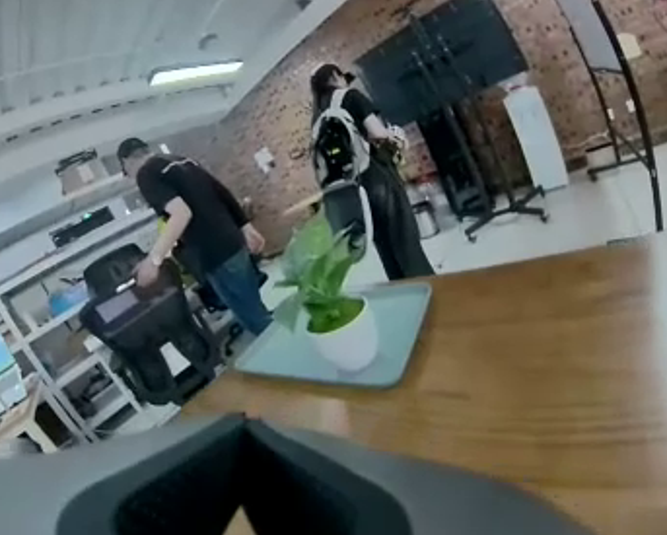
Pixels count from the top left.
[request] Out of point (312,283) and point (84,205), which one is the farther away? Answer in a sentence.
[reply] Point (84,205) is more distant.
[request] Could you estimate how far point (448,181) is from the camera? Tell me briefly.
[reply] About 2.76 metres from the camera.
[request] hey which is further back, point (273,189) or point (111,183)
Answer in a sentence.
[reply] Point (273,189) is farther.
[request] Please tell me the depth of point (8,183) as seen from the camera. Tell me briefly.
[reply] Estimated at 1.66 metres.
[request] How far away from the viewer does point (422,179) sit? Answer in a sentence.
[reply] Point (422,179) sits about 2.91 metres away.
